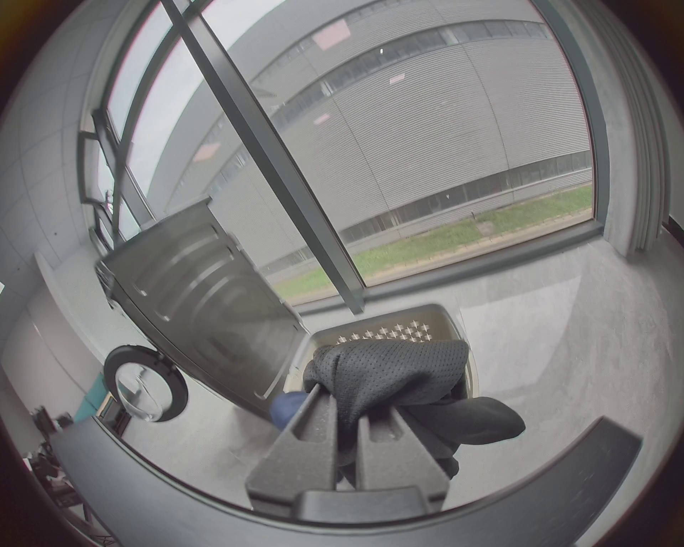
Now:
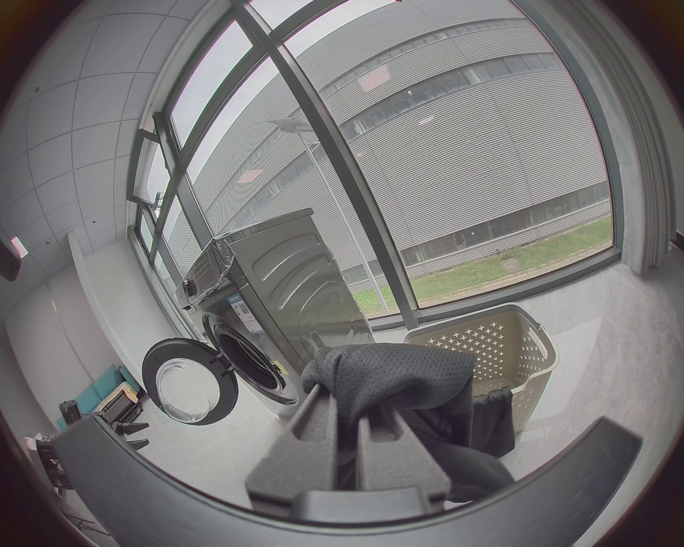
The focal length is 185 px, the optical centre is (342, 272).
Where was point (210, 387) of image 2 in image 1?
[160, 386]
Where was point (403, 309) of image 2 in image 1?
[342, 290]
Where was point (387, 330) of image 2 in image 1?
[333, 311]
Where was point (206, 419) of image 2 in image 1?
[164, 416]
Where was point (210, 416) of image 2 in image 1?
[168, 413]
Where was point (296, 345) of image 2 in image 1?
[191, 351]
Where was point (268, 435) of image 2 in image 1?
[226, 423]
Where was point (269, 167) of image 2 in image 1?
[194, 150]
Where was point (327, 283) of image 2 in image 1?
[230, 278]
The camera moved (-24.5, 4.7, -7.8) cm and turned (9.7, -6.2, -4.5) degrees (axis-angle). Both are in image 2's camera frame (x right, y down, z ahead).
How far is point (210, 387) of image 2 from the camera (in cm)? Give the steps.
In image 1: (160, 386)
Lens distortion: too large to triangulate
Depth by eye ~ 61.0 cm
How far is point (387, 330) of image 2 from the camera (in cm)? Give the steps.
In image 1: (333, 311)
Lens distortion: small
With the camera's turn undone = (333, 311) rotated by (-9.7, 6.2, 4.5) degrees = (349, 345)
Parallax in x = 349 - 387 = -38 px
Pixels from centre = 349 - 342 = 7 px
Depth = (focal length * move right - pixels from centre * move ahead) / parallax = (185 * (-24.5) - 7 * (-7.8)) / (-38) = (-4532.5 - (-54.6)) / (-38) = -4477.9 / (-38) = 117.8 cm
